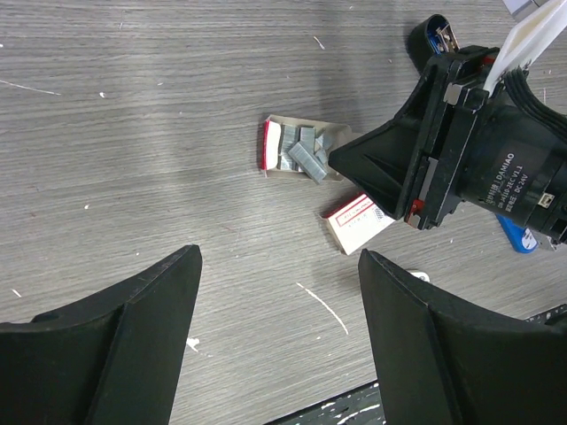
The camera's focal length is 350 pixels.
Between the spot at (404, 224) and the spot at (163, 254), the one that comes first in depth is the spot at (163, 254).
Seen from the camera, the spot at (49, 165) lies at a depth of 21.5cm.
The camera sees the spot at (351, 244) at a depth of 29.0cm.
